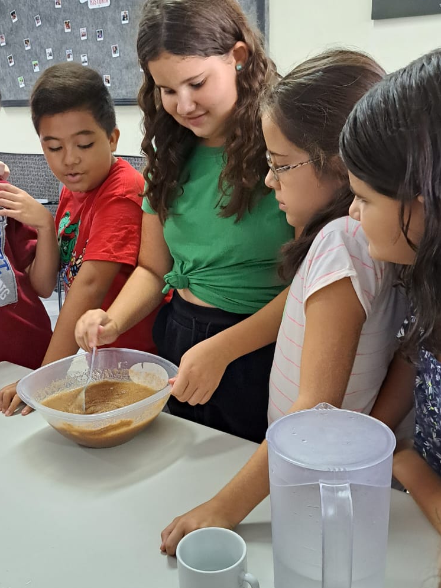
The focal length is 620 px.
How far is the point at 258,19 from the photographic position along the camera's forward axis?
9.54 ft

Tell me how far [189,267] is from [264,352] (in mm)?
236

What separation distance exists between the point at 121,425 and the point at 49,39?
332 centimetres

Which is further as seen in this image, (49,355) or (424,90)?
(49,355)

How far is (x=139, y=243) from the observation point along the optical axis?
1.48 metres

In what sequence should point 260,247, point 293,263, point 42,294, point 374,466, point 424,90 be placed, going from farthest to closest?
point 42,294
point 260,247
point 293,263
point 424,90
point 374,466

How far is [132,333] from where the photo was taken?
5.05ft

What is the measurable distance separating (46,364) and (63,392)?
11 cm

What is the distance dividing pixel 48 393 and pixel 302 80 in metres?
0.70

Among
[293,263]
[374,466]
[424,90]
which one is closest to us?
[374,466]

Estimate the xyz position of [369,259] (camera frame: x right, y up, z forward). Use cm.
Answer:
(21, 5, 89)

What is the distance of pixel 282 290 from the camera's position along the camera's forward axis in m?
1.22

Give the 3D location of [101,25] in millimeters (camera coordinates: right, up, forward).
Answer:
(-653, 1448, 3504)

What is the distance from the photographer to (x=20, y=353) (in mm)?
1557

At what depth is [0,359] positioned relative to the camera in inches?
60.0

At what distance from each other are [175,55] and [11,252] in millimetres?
698

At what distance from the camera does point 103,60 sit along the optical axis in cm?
357

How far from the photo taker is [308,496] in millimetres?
610

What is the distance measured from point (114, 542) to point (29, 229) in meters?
1.04

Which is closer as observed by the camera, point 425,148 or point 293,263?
point 425,148

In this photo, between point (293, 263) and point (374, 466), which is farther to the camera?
point (293, 263)

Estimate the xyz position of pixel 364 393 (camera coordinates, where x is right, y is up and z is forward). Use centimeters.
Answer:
(22, -16, 98)

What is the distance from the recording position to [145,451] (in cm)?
100
